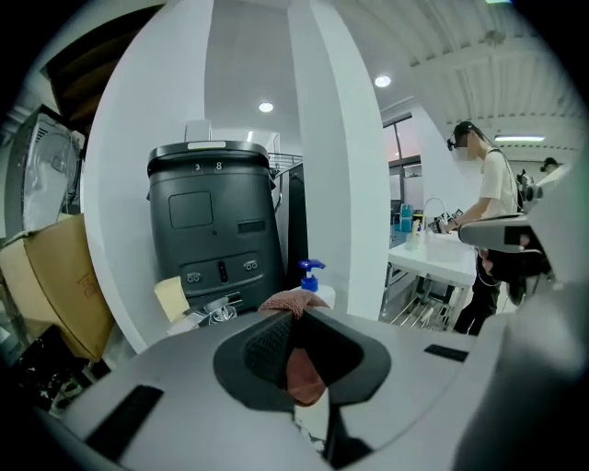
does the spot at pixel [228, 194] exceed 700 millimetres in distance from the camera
No.
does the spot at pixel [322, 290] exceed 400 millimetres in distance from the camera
No.
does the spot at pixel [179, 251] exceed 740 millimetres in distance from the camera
No.
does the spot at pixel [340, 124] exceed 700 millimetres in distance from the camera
No.
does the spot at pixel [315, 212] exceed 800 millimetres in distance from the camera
No.
